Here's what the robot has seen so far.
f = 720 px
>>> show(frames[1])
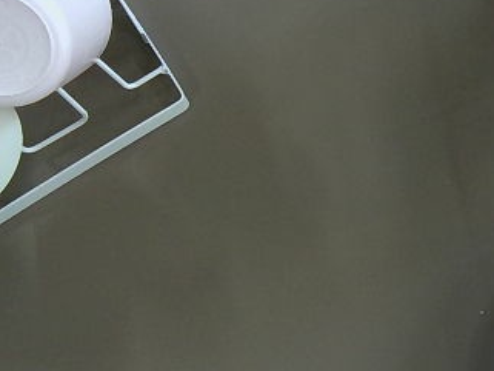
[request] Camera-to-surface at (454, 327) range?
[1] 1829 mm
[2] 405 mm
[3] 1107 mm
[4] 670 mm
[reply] 2
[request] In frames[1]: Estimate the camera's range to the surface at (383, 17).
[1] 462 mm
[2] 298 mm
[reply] 1
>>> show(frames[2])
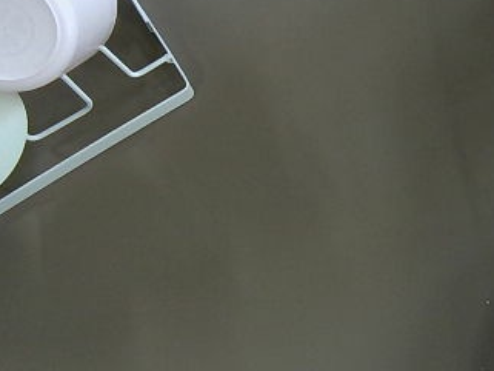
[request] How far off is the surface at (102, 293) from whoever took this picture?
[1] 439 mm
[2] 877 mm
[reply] 1
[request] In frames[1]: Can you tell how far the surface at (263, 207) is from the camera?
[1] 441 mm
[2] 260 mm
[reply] 1
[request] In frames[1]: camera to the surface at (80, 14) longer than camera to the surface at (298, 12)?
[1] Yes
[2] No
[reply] 2
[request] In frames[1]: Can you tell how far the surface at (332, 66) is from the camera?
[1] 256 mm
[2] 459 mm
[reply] 2
